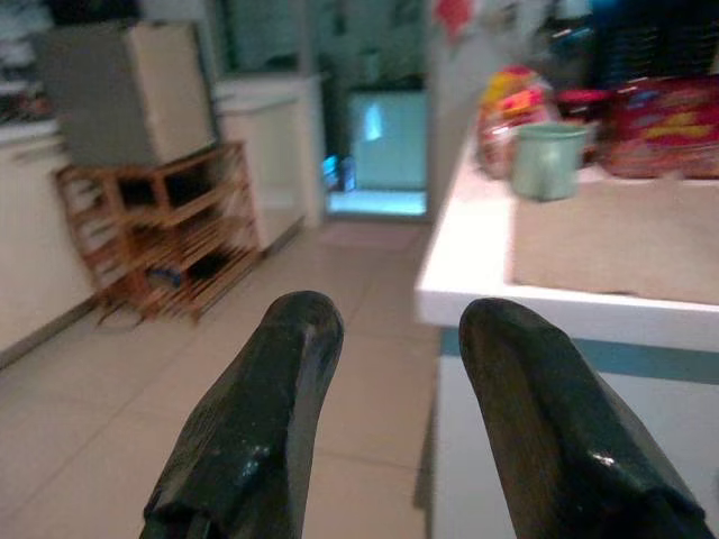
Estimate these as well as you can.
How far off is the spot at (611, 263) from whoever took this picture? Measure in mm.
Looks like 393 mm.

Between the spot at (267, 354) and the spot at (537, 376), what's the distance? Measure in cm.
4.1 cm or so.

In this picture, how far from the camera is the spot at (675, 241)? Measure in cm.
Its depth is about 42.5 cm.

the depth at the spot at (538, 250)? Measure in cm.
42.9 cm from the camera.

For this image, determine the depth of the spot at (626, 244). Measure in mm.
It's roughly 427 mm from the lens.

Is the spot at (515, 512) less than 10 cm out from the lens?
Yes

